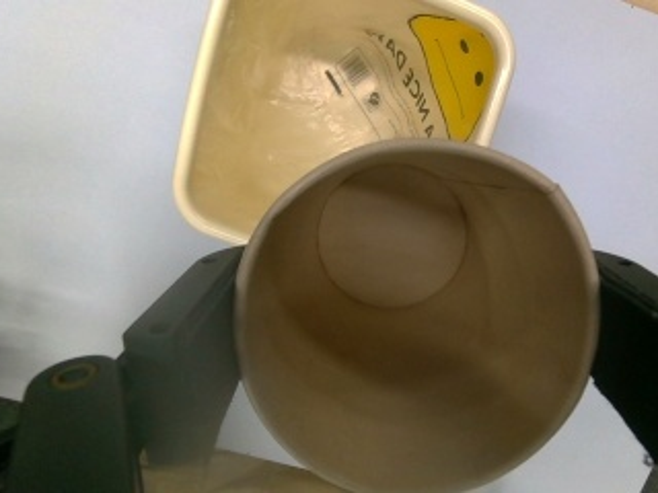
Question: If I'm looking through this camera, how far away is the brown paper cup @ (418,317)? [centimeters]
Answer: around 16.4 cm

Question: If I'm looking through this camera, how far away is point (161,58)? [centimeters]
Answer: around 37.6 cm

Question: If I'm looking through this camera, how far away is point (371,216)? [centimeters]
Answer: around 16.6 cm

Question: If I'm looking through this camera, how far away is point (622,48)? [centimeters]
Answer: around 35.1 cm

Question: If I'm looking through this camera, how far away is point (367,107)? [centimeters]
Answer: around 36.3 cm

